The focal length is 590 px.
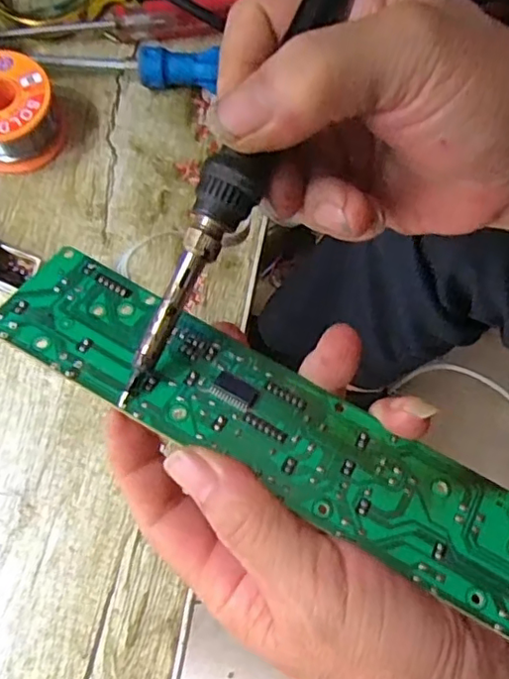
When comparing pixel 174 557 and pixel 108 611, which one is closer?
pixel 174 557

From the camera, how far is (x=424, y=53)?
179 mm

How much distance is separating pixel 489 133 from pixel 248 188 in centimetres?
7.9

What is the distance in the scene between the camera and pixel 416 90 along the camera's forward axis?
0.604 ft

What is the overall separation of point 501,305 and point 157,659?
9.78 inches

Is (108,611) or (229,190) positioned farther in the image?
(108,611)

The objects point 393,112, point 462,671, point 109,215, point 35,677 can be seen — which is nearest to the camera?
point 462,671

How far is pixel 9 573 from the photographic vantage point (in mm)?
272

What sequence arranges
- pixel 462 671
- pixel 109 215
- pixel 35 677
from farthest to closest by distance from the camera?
pixel 109 215 → pixel 35 677 → pixel 462 671

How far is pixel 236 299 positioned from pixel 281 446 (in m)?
0.129

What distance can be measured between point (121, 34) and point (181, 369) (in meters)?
0.248

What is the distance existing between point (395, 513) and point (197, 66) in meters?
0.266

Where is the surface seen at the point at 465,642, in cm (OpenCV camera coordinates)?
(6.5, 9.4, 17.3)

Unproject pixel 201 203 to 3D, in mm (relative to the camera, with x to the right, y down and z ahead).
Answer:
(-17, -43, 198)

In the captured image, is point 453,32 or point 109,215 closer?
point 453,32

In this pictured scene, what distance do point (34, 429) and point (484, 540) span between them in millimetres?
214

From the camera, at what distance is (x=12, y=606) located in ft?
0.876

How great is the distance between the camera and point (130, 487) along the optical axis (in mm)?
207

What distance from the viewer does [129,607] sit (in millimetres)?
266

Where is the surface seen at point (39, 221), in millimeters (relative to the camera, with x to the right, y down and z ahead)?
(-116, -62, 332)

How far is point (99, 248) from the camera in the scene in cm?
32.5

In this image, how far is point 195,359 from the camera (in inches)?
8.51

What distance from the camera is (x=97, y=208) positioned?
33.4 cm
